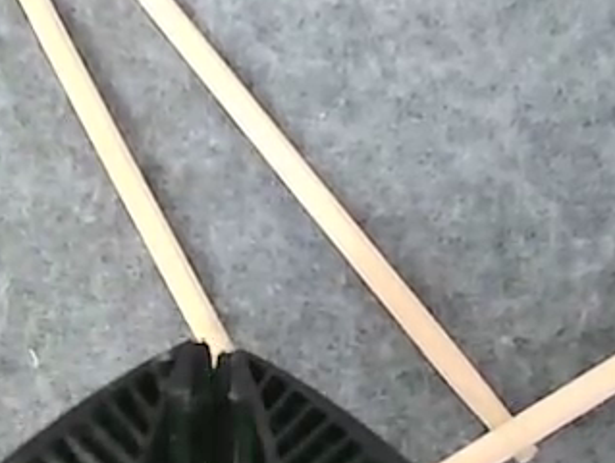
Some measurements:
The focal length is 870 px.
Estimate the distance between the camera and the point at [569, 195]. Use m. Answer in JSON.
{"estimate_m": 0.164}

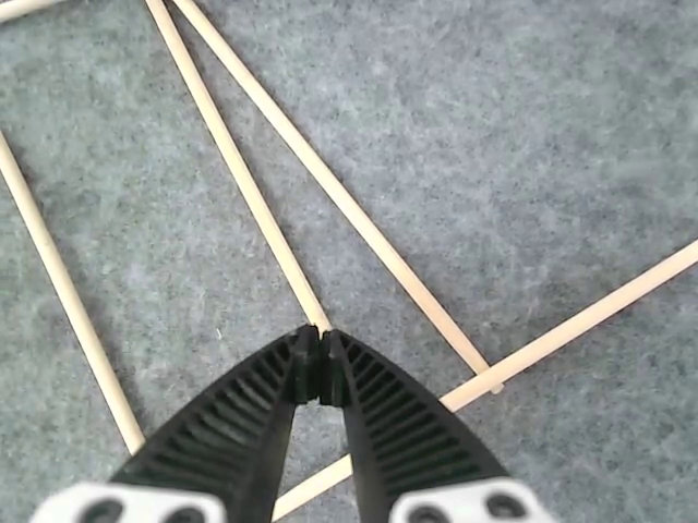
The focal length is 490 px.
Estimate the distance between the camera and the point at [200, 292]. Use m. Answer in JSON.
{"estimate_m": 0.171}

